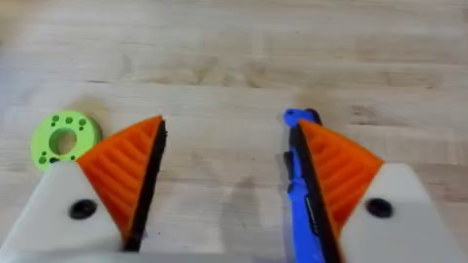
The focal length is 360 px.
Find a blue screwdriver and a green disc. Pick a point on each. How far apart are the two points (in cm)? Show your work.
Blue screwdriver: pixel (301, 206), depth ≈ 39.9 cm
Green disc: pixel (64, 137), depth ≈ 48.4 cm
Difference in the image plane ≈ 31.2 cm
Depth difference = 48.4 − 39.9 = 8.5 cm
Distance = √(difference in the image plane² + depth difference²) = √(31.2² + 8.5²) = 32.3 cm
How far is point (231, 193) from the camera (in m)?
0.448
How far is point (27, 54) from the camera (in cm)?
53.8
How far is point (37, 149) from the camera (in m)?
0.466
